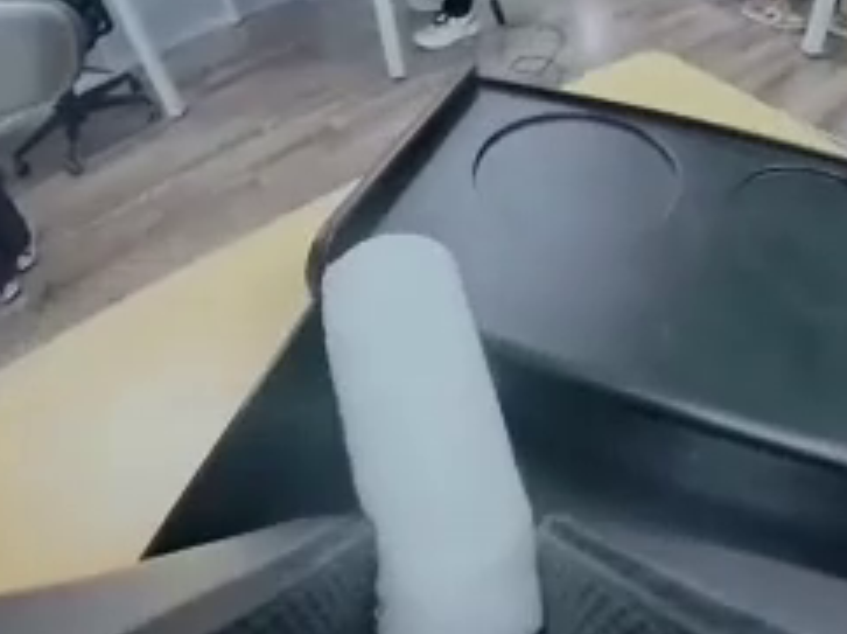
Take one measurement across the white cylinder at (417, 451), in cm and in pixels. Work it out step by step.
Real span ~ 3.4 cm
Endpoints: (350, 463), (505, 436)
Span in pixels = sqrt((505 - 350)**2 + (463 - 436)**2) = 157 px
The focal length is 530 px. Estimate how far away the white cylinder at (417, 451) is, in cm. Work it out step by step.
Distance = focal length * real span / span in pixels = 530 * 3.4 / 157 = 11.5 cm
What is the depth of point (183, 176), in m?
1.688
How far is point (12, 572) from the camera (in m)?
0.177
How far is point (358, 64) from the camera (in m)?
2.040
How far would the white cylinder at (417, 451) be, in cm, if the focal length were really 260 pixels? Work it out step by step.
Distance = focal length * real span / span in pixels = 260 * 3.4 / 157 = 5.6 cm
